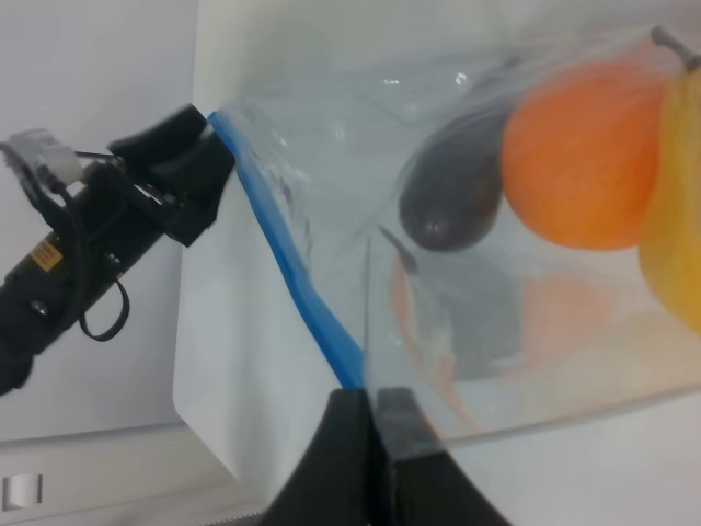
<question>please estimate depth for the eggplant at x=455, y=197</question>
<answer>41.0 centimetres</answer>
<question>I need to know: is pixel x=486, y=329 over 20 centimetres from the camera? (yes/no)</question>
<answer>yes</answer>
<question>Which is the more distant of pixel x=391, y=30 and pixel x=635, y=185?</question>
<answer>pixel x=391, y=30</answer>
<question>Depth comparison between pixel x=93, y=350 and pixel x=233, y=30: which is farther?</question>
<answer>pixel x=93, y=350</answer>
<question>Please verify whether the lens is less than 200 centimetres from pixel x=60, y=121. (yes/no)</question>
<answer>yes</answer>
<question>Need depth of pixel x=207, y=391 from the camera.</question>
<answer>87.2 centimetres</answer>
